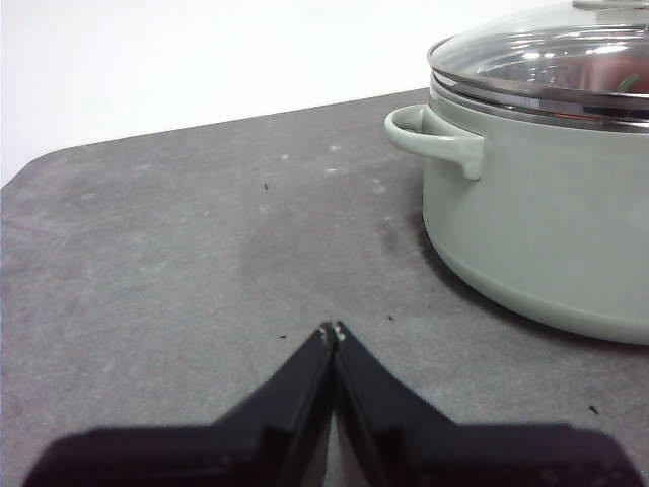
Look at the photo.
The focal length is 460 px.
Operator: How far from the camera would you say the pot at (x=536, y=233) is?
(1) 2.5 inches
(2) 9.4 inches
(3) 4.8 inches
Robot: 2
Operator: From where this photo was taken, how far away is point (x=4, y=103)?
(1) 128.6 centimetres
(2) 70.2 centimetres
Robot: 2
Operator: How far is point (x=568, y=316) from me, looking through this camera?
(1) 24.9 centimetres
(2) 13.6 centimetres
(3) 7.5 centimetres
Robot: 1
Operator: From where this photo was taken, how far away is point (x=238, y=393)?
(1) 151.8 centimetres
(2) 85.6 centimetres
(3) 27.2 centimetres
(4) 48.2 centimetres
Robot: 3
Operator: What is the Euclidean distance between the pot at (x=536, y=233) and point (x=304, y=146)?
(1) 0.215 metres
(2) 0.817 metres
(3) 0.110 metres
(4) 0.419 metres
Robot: 4
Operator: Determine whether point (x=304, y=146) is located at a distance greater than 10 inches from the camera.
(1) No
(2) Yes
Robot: 2
